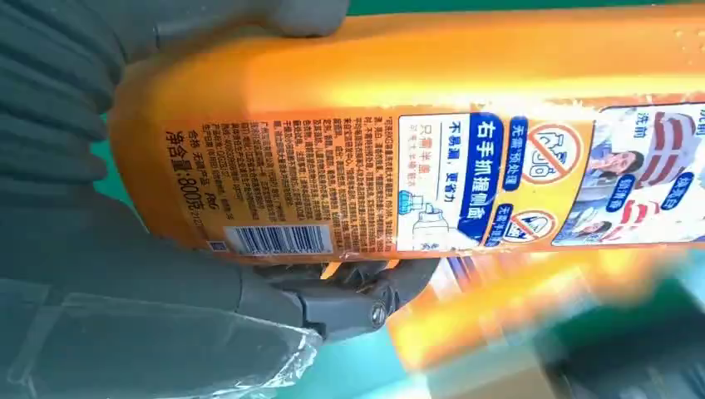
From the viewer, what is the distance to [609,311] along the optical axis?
50.7 cm

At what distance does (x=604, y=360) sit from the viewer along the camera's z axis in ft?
1.805

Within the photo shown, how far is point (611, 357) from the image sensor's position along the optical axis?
0.547m

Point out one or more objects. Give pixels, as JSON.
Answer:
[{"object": "printed label", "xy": [465, 183]}]
